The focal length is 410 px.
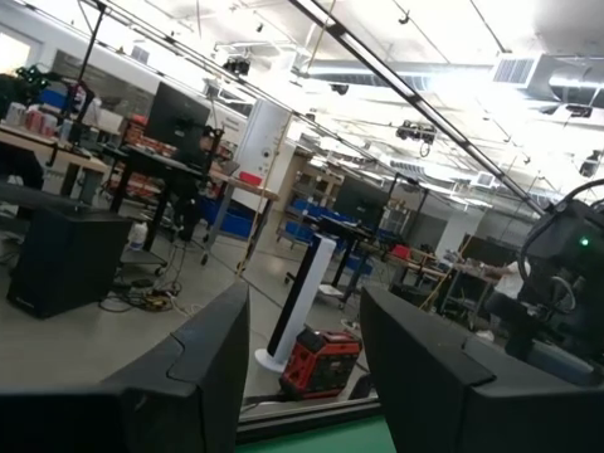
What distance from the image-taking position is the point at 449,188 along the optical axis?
4.81 m

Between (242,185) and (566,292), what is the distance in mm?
2965

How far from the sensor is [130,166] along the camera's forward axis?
277.1 cm

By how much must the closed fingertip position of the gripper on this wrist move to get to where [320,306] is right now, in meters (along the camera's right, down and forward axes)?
(0.144, 0.656, 3.356)

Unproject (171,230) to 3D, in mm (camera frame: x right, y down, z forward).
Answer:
(-1040, 35, 3169)

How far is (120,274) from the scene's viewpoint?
259.2 cm

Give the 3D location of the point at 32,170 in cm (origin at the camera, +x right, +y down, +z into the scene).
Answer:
(-174.8, -36.3, 249.0)

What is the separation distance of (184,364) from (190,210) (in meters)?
3.22

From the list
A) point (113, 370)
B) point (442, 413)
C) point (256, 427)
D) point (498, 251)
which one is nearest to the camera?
point (442, 413)

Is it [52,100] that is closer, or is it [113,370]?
[113,370]

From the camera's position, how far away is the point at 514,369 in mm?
65

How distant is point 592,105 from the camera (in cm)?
304.1

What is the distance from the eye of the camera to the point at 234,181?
3.27 metres

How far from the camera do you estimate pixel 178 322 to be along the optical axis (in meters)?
2.31

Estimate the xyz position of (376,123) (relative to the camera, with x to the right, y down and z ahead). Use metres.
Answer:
(0.871, -1.211, 4.908)

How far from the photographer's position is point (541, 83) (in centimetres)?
305.5

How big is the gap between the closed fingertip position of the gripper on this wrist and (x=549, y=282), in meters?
0.46

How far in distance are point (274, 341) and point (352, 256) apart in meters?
1.66

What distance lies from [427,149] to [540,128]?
3.678 feet

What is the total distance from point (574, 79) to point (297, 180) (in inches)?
115.17

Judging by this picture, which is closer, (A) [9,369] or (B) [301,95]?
(A) [9,369]

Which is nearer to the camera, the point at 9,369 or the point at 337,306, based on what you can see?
the point at 9,369

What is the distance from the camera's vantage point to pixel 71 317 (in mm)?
1917

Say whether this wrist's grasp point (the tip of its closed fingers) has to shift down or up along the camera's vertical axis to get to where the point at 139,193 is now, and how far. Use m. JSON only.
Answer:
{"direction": "up", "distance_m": 0.306}

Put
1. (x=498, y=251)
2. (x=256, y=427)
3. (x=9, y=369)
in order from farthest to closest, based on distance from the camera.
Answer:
(x=498, y=251)
(x=9, y=369)
(x=256, y=427)

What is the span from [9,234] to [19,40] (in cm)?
185.7

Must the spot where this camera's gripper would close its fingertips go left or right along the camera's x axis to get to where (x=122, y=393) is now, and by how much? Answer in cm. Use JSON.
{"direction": "left", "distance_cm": 1.7}
